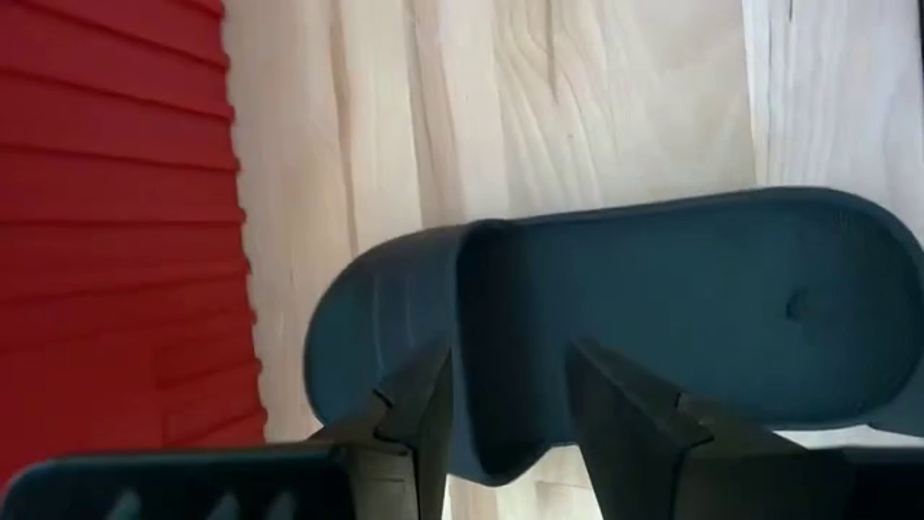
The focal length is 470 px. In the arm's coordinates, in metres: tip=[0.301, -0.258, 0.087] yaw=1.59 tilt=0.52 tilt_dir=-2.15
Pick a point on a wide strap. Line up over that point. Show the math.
Wide strap: pixel (410, 306)
Where the gripper would land: (584, 300)
Error right in the image ≈ -0.059 m
Error up in the image ≈ -0.002 m
Image right, in the arm's axes = (cos(yaw), sin(yaw)) = (cos(1.59), sin(1.59)) = (-0.019, 1.000)
Image up, in the arm's axes = (-sin(yaw), cos(yaw)) = (-1.000, -0.019)
Move = error right * image right + error up * image up = -0.059 * (-0.019, 1.000) + (-0.002) * (-1.000, -0.019) = (0.003, -0.059) m
Goal = tip + move = (0.301, -0.258) + (0.003, -0.059) = (0.304, -0.317) m
Length of the move = sqrt(0.003^2 + (-0.059)^2) = 0.059 m
Lined up before moving (within 0.02 m)? 0.059 >= 0.02, so no
